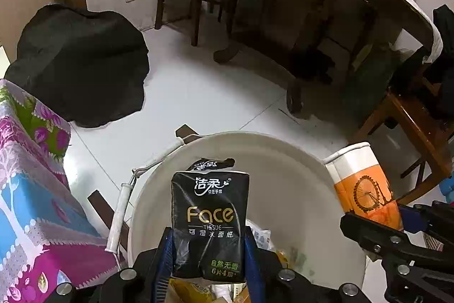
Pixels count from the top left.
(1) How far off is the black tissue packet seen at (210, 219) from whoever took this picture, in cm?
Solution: 10.9cm, roughly.
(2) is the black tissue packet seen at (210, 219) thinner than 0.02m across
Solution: Nope
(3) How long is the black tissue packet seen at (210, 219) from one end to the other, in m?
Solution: It measures roughly 0.058m.
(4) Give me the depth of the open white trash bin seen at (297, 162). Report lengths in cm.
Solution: It's roughly 24.6cm from the lens.
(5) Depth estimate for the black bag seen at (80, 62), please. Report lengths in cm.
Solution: About 74.0cm.
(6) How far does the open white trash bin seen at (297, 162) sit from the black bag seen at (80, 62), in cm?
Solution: ~95.4cm
